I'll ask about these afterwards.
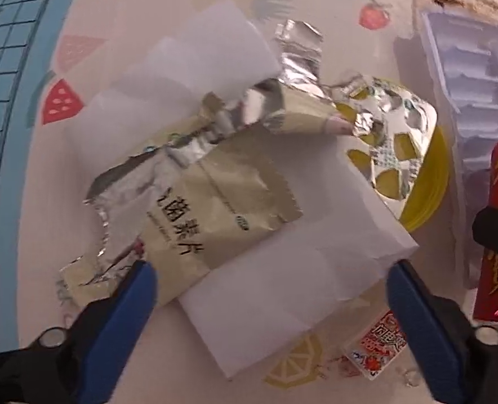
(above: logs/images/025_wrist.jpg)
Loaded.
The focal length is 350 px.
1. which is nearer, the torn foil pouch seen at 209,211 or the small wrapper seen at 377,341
The torn foil pouch.
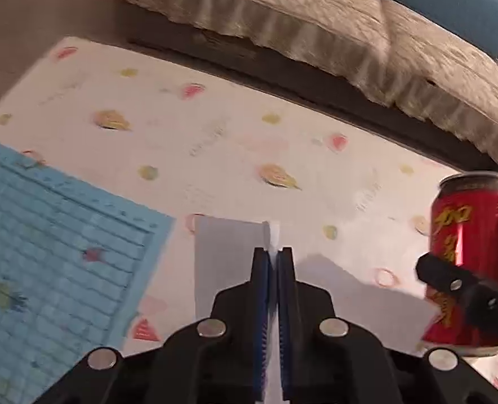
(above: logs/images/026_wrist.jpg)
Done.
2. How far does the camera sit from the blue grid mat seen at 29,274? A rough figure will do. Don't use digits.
Thirty-seven centimetres.
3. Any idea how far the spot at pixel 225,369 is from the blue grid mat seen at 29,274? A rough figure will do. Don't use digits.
Forty centimetres.
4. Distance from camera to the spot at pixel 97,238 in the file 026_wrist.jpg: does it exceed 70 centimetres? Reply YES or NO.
NO.
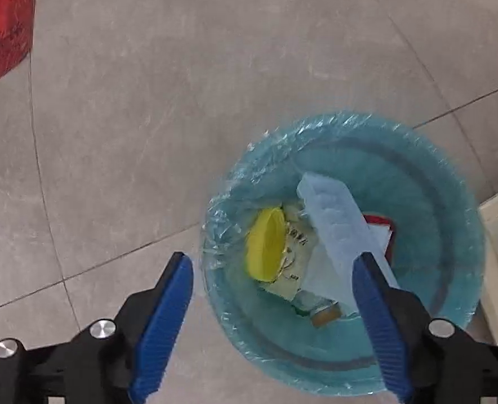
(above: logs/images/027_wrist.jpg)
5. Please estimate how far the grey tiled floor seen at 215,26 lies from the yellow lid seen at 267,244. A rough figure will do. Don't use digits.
Forty-five centimetres.
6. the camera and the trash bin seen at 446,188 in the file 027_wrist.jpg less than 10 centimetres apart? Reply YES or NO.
NO.
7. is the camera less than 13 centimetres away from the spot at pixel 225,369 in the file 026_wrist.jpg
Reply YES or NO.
YES.
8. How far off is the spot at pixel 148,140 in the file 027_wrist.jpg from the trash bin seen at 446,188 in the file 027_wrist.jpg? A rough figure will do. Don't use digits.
Forty-seven centimetres.
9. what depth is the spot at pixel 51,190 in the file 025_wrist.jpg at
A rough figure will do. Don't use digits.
Seventeen centimetres.
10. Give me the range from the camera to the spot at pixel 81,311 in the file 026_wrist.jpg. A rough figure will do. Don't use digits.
Thirty-seven centimetres.
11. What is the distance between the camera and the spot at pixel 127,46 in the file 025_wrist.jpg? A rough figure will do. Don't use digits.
Eighteen centimetres.
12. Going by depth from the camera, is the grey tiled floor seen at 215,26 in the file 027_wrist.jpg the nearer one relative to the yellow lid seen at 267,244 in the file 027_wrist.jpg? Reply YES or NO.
NO.
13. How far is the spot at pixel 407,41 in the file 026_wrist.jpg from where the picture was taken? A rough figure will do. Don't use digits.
One hundred seven centimetres.
